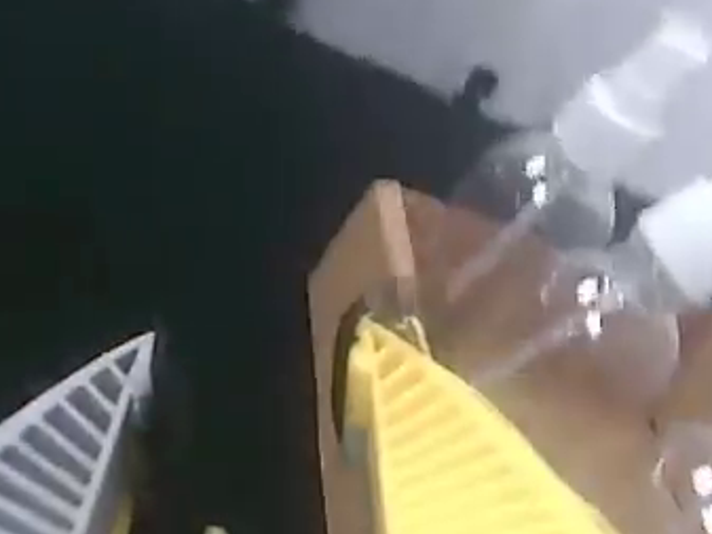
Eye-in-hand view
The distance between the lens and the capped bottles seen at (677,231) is 242 millimeters.
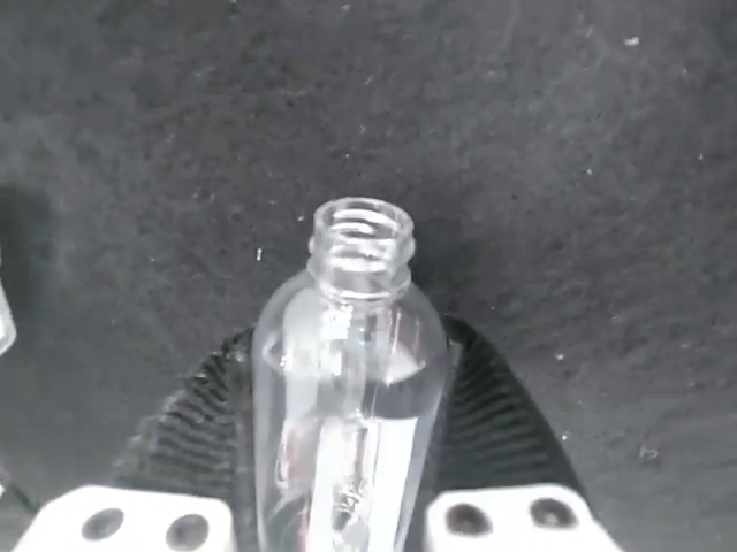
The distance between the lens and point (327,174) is 110 millimeters.
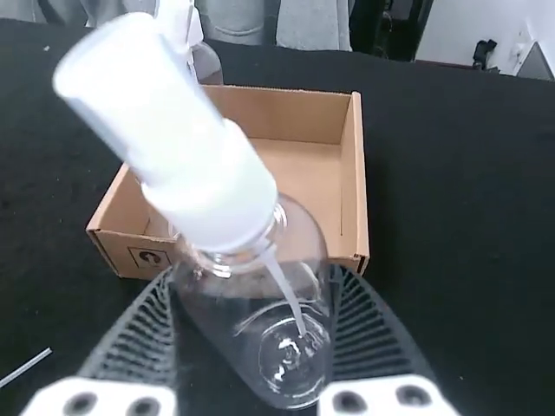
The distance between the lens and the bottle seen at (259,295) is 103 millimeters.
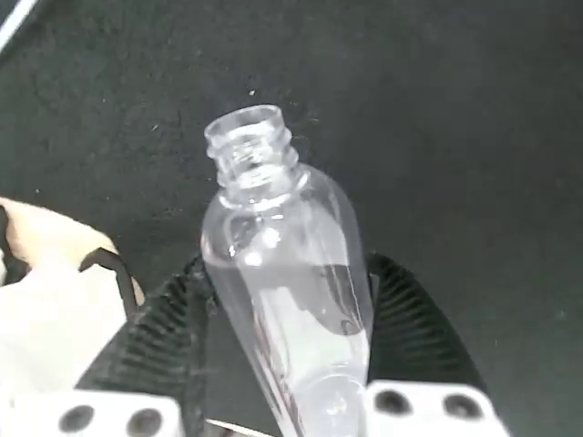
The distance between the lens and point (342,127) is 160 millimeters.
